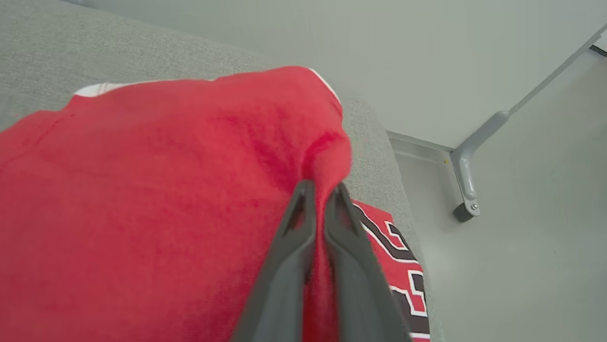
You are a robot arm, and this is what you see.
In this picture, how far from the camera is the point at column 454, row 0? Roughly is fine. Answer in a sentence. The picture puts the point at column 454, row 0 at a depth of 562 mm.
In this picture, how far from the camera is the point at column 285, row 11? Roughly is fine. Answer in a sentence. The picture puts the point at column 285, row 11 at a depth of 575 mm.
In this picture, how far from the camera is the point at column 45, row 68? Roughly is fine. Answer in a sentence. The picture puts the point at column 45, row 68 at a depth of 222 mm.
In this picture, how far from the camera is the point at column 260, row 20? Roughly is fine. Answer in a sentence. The picture puts the point at column 260, row 20 at a depth of 588 mm.
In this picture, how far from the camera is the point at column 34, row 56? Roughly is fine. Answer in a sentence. The picture puts the point at column 34, row 56 at a depth of 225 mm.
